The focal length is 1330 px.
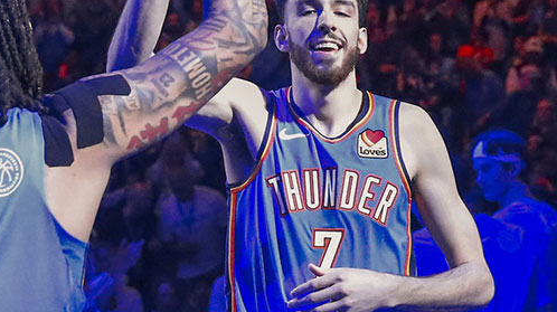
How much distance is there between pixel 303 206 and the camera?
12.7 ft

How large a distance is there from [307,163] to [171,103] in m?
1.41

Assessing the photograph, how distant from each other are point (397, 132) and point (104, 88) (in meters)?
1.64

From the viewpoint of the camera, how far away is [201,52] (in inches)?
102

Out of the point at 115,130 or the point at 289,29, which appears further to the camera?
the point at 289,29

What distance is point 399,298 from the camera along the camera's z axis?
360 centimetres

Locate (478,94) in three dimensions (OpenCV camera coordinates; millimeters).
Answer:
(1688, -523, 11529)

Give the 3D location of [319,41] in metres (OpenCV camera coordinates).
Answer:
(0.12, -0.34, 4.00)

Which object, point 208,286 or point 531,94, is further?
point 531,94

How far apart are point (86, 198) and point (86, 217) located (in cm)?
4

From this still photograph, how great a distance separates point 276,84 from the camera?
11315mm

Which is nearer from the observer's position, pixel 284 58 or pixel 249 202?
pixel 249 202

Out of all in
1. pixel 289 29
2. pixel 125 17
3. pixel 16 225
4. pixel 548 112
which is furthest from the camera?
pixel 548 112

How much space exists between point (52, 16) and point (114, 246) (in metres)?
3.47

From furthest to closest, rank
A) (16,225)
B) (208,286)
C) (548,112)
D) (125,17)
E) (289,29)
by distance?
(548,112), (208,286), (289,29), (125,17), (16,225)

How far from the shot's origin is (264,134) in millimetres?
3982

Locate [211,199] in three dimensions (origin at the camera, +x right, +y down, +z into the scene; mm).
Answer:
(-471, 309, 9418)

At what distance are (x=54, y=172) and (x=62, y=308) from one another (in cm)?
25

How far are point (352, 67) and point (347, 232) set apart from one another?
534mm

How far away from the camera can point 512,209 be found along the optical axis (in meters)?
5.81

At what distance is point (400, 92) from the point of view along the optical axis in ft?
38.5

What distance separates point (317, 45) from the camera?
13.1 ft

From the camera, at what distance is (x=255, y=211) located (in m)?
3.88
